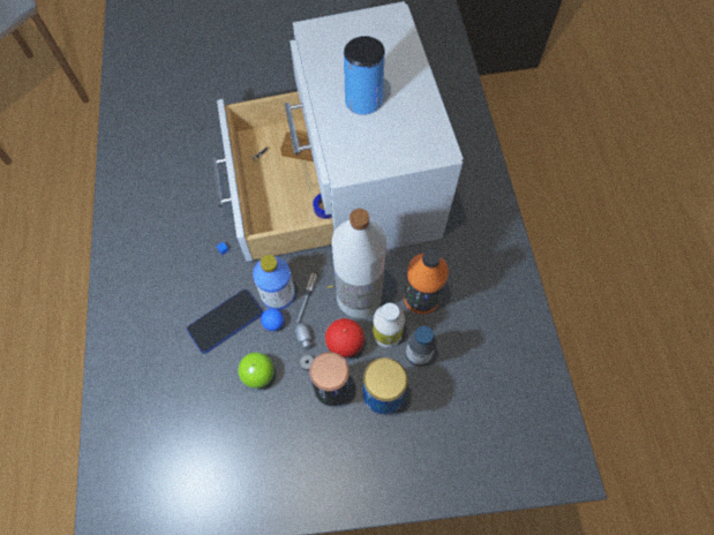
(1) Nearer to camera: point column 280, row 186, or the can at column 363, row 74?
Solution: can at column 363, row 74
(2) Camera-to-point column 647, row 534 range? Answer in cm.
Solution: 165.9
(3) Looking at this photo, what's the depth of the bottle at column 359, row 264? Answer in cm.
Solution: 95.7
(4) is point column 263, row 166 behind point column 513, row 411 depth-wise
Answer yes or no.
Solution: Yes
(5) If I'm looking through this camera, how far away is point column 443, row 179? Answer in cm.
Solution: 104.0
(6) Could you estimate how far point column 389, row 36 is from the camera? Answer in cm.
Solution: 113.2
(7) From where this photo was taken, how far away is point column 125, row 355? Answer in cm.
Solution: 113.4
